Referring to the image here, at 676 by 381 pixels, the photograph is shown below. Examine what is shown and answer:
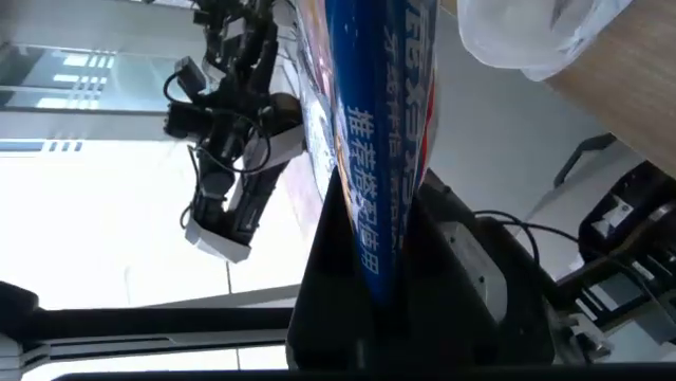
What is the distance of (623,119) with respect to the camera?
288 mm

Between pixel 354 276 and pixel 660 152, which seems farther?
pixel 660 152

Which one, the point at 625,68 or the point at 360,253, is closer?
the point at 360,253

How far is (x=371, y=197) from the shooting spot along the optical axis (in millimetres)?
70

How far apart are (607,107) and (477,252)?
0.17 m

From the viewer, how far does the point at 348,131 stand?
6.5cm

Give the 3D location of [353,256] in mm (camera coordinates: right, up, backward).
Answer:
(4, -16, -82)

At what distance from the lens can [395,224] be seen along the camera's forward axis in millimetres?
72

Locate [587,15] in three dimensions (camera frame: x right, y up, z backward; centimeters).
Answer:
(19.4, 13.5, -26.4)

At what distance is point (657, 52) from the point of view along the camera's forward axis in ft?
0.88

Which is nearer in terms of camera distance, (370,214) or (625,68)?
(370,214)

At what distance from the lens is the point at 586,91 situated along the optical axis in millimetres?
316

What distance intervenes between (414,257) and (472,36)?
30.1 centimetres

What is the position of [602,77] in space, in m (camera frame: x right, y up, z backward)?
(0.237, 0.100, -0.304)

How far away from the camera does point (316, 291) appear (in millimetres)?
78

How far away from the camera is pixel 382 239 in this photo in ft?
0.24

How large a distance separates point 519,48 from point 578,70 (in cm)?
6.8

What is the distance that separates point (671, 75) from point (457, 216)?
204 millimetres

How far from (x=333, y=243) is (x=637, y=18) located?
1.145 ft

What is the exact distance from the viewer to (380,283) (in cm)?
7.6
